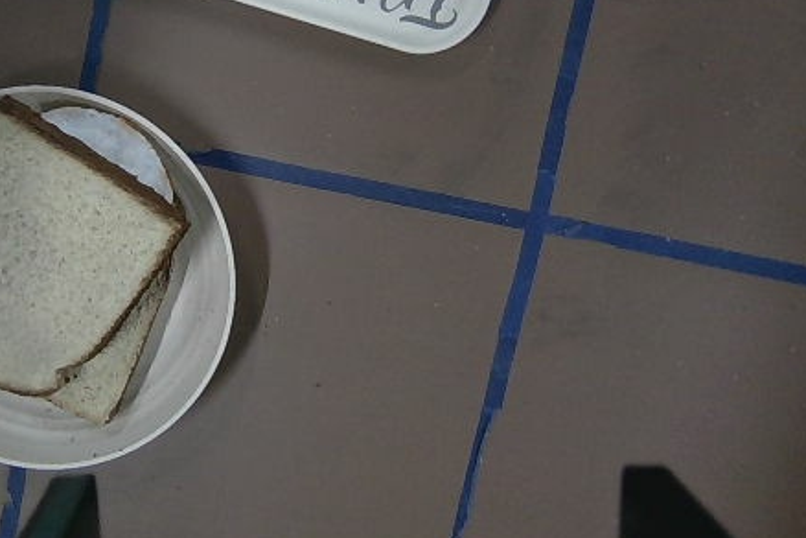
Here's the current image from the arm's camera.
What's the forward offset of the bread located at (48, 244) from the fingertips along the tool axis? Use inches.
Close to 10.2 inches.
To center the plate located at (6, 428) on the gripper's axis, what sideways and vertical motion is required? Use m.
The sideways and vertical offset from the gripper's axis to the plate located at (6, 428) is 0.165 metres left and 0.108 metres down.
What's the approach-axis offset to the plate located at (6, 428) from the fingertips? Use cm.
28.8 centimetres or so.
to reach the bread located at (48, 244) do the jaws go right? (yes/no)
No.
